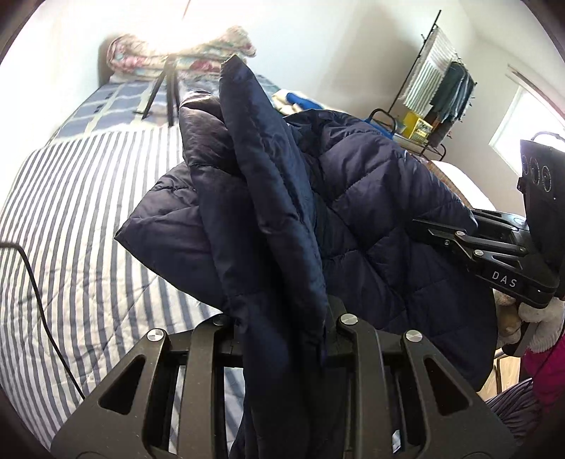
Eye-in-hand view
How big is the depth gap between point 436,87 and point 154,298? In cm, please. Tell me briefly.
Along the optical axis, point 436,87 is offset behind point 154,298 by 127.0 cm.

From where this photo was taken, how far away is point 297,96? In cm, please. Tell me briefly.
The camera sees point 297,96 at a depth of 44.4 cm.

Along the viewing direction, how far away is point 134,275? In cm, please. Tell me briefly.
Relative to the camera, point 134,275 sits at a depth of 20.3 cm.

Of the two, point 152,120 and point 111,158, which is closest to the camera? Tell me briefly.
From the camera's viewpoint, the closer of point 152,120 and point 111,158 is point 111,158.

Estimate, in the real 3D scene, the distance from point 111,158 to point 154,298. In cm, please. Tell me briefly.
The distance of point 111,158 from point 154,298 is about 31.1 cm.

